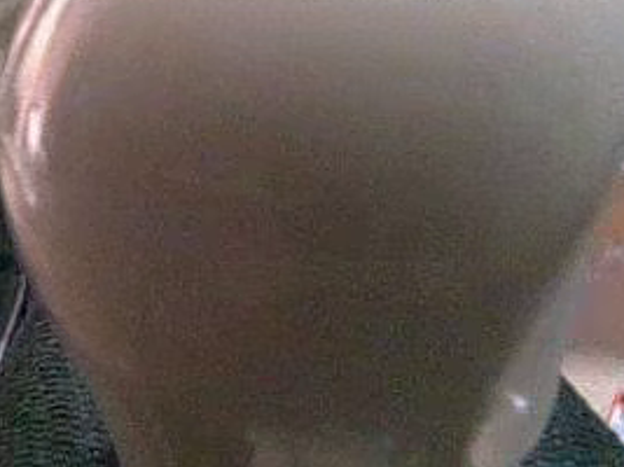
Operator: So how far away from us is pixel column 307, row 106 in this picture? No need to be exact. Don't use digits.
Robot: seven centimetres
Operator: camera to pixel column 440, row 17 distance pls
No need to be exact. Don't use digits.
Robot: seven centimetres
Operator: Please compute the straight-line distance between pixel column 134, row 131 and pixel column 440, row 17. No need to be exact. Don't use digits.
Robot: two centimetres
Operator: What's the 3D distance pixel column 335, row 248 to pixel column 307, row 106? No need to be exact. Don't use digits.
Robot: one centimetre
Operator: Camera-to-pixel column 134, row 131 range? No need to be exact. Don't use digits.
Robot: seven centimetres
Operator: For this image, determine the depth of pixel column 335, row 248. No need to be exact. Don't use digits.
Robot: seven centimetres
Operator: From the camera, how far is pixel column 195, row 124? No need to be exact. Don't use digits.
Robot: seven centimetres
